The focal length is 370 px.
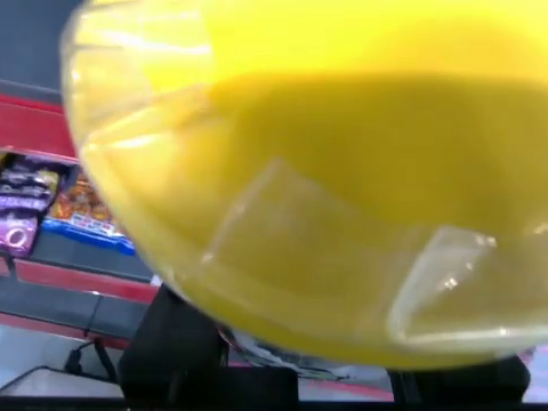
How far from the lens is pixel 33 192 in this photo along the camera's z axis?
0.65 metres

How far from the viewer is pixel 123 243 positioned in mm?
610

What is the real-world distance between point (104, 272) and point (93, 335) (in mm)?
426

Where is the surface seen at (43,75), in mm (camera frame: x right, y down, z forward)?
(-156, -88, 252)

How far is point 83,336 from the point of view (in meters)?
0.93

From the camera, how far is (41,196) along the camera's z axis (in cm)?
64.4

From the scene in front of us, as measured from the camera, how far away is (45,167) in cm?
67.4

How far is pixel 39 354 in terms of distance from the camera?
3.103ft

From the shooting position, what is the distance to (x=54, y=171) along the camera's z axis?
664 mm

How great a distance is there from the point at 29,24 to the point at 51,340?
922 mm

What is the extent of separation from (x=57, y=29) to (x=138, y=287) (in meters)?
0.42

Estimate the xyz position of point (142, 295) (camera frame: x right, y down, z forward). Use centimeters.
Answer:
(-21.8, 14.9, 61.8)

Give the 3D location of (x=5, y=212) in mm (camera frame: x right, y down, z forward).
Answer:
(-451, 13, 624)

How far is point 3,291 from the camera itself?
3.073ft

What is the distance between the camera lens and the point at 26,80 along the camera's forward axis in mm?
248

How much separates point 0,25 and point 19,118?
90 mm
